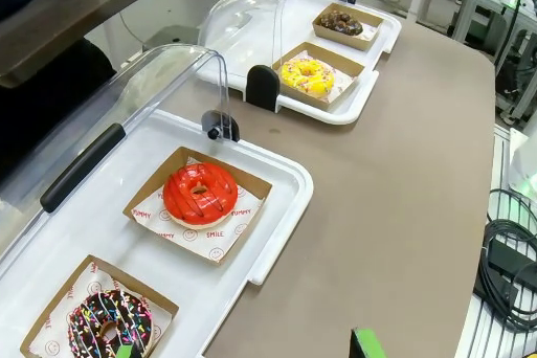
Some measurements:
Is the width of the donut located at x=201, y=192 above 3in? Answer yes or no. Yes.
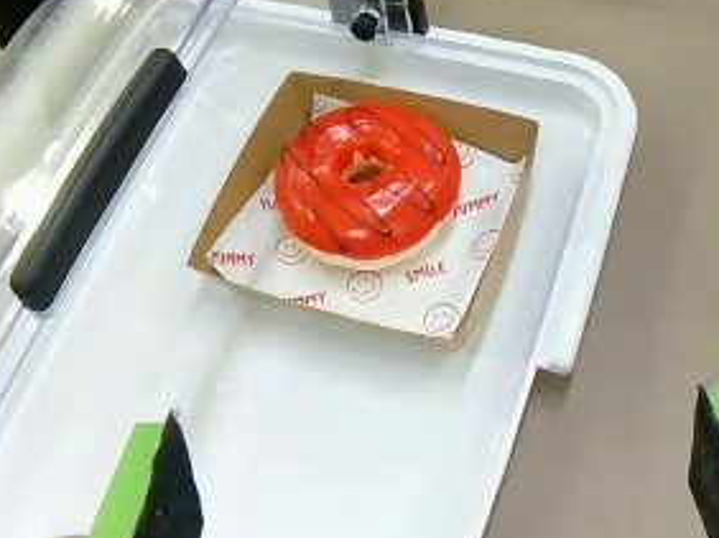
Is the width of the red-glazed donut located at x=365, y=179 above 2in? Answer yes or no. Yes.
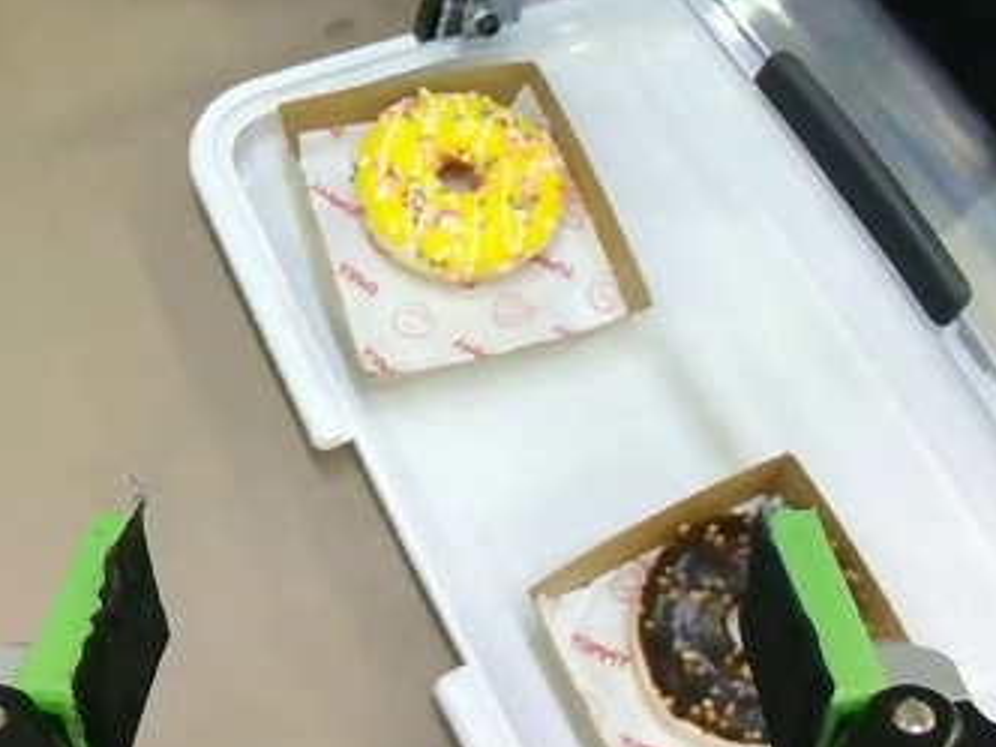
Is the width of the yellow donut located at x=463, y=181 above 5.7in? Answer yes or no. No.
